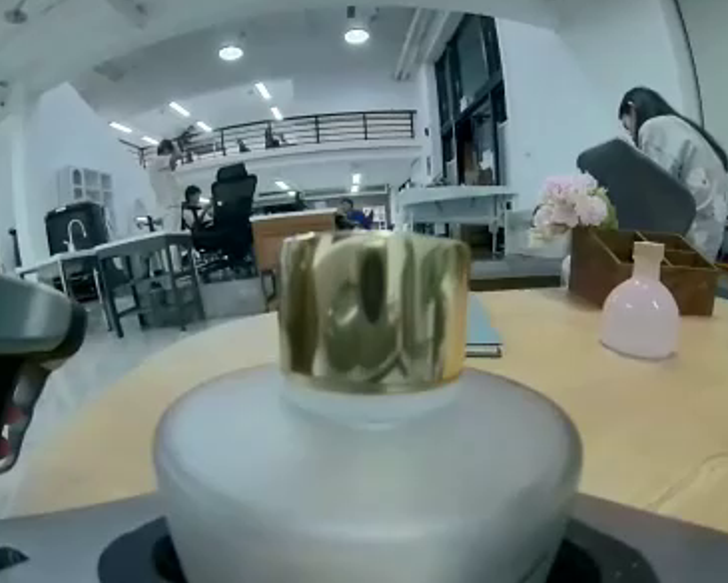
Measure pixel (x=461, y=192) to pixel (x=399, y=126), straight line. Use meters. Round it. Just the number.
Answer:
5.7
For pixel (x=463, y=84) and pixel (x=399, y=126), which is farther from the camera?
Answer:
pixel (x=399, y=126)
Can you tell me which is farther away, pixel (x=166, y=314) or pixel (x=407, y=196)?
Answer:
pixel (x=407, y=196)
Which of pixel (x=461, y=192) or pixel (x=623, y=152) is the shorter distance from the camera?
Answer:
pixel (x=623, y=152)
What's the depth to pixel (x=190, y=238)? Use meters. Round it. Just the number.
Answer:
2.4
